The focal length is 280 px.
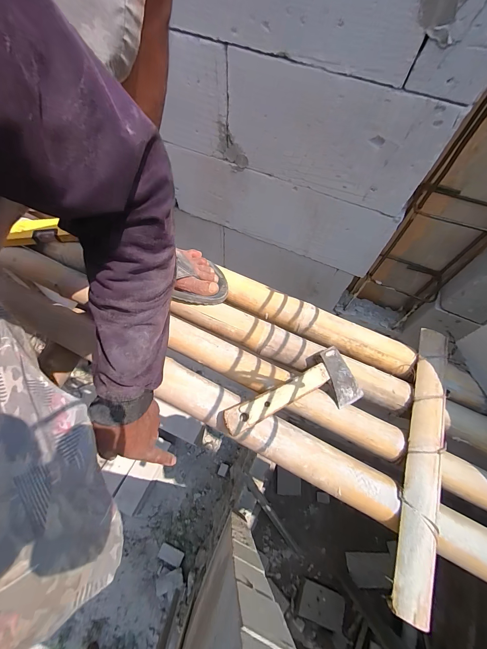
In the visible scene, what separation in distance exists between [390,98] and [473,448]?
0.592m

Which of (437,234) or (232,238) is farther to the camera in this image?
(232,238)

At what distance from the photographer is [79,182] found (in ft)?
0.554

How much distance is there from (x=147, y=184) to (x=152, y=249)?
5.1 centimetres

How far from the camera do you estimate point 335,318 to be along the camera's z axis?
554mm

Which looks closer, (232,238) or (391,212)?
(391,212)

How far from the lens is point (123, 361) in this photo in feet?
0.961

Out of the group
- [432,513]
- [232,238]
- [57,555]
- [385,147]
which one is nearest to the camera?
[57,555]

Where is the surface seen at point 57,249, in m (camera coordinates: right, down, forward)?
(-0.392, -0.158, 0.586)

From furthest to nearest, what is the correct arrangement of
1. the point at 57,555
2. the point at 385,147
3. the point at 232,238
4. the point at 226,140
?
the point at 232,238 → the point at 226,140 → the point at 385,147 → the point at 57,555

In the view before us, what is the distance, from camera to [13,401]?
0.763ft

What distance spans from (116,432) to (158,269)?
210 mm

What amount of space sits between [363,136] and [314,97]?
4.27 inches

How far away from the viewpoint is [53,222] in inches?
23.43

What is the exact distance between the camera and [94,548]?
21.6 cm

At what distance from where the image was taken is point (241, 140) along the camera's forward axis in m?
0.594

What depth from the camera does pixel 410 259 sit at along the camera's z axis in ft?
2.544

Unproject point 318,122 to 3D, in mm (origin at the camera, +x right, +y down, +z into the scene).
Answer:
(137, -370, 509)

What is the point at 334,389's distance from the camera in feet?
1.541

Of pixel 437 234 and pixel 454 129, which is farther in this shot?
pixel 437 234

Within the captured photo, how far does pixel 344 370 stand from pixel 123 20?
0.496 metres

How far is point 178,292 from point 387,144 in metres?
0.456

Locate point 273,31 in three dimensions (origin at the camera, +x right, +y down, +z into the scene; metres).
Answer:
(0.047, -0.454, 0.431)
